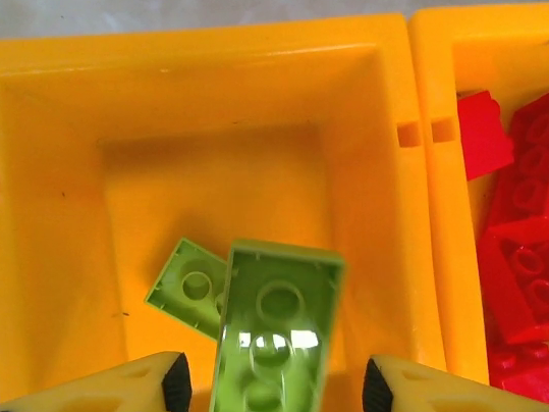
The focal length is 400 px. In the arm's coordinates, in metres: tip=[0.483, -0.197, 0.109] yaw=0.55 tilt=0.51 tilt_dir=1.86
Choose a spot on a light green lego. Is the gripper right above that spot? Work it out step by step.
Light green lego: at (275, 336)
Spot straight below the gripper: (265, 347)
Gap right in the picture ≈ 0.003 m
Gap up in the picture ≈ 0.003 m
Picture right, in the arm's axes = (cos(yaw), sin(yaw)) = (cos(0.55), sin(0.55)) = (0.853, 0.523)
Picture up, in the arm's axes = (-sin(yaw), cos(yaw)) = (-0.523, 0.853)
Move = gap right × picture right + gap up × picture up = 0.003 × (0.853, 0.523) + 0.003 × (-0.523, 0.853) = (0.001, 0.004) m
New position = tip + move = (0.483, -0.197) + (0.001, 0.004) = (0.484, -0.193) m
Distance to move = √(0.001² + 0.004²) = 0.004 m
Lined up (within 0.02 m)? 0.004 < 0.02, so yes
